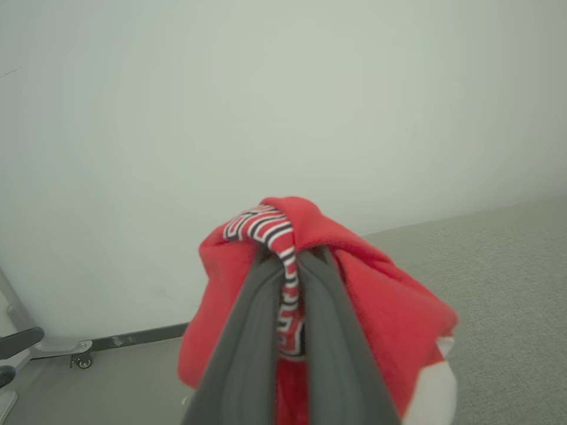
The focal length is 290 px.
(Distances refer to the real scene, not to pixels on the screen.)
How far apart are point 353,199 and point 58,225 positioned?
80.7 centimetres

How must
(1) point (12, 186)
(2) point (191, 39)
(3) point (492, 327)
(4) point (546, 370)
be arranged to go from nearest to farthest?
(4) point (546, 370), (3) point (492, 327), (2) point (191, 39), (1) point (12, 186)

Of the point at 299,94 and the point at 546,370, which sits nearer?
the point at 546,370

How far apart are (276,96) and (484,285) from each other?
532mm

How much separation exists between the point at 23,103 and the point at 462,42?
100.3 cm

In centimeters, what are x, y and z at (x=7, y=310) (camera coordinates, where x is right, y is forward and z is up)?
(-82.7, 83.8, -29.6)

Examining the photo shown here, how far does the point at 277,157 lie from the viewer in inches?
28.13

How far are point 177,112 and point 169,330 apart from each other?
67.7 cm

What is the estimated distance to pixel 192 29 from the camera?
1.983 ft

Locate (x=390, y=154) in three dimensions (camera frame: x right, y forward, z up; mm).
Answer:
(260, 711, 139)

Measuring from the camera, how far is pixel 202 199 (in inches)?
29.87

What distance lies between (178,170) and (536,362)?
2.360 feet

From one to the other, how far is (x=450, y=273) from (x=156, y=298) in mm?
805

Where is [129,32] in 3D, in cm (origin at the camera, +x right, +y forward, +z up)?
(-32.8, 60.7, 38.5)

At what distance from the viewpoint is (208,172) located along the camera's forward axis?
2.393 feet

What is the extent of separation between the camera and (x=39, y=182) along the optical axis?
74.3 centimetres

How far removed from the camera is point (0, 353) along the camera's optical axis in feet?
0.589

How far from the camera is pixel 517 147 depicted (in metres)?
0.703

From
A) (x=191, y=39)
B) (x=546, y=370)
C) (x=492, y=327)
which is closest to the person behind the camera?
(x=546, y=370)

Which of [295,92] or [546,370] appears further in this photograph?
[295,92]

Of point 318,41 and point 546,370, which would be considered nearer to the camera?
point 546,370

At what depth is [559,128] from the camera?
2.242 feet

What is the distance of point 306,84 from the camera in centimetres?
64.8
